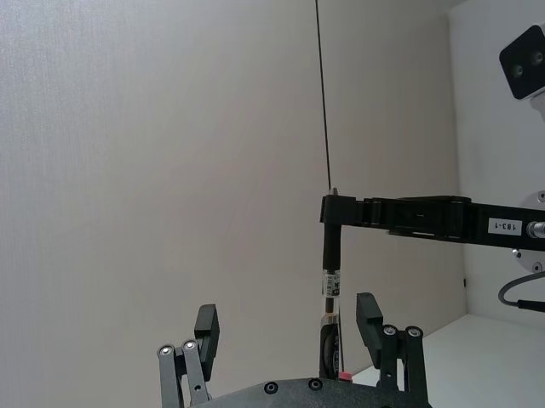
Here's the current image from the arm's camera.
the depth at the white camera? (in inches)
From the look of it, the white camera is 9.3 inches from the camera.

